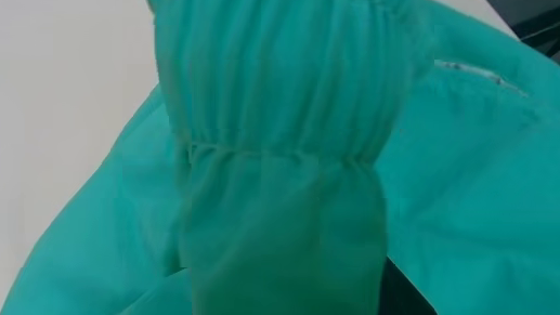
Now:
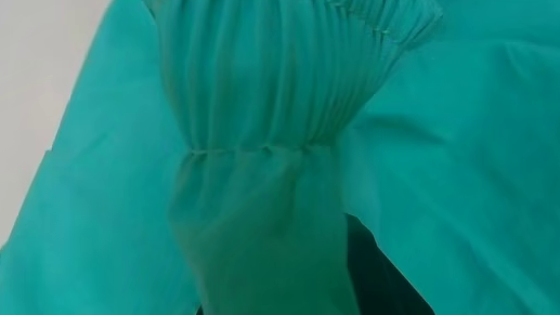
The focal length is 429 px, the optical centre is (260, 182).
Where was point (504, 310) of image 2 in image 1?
out of view
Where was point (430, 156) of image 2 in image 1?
hidden
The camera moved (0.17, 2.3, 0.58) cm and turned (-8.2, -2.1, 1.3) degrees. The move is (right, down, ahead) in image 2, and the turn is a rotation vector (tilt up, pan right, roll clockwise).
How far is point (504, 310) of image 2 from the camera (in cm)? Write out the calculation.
Match in image 1: out of view, so can't triangulate
Depth by eye ≈ 12.1 cm
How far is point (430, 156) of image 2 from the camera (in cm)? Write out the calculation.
Match in image 1: hidden, so can't triangulate
Depth by eye ≈ 12.2 cm
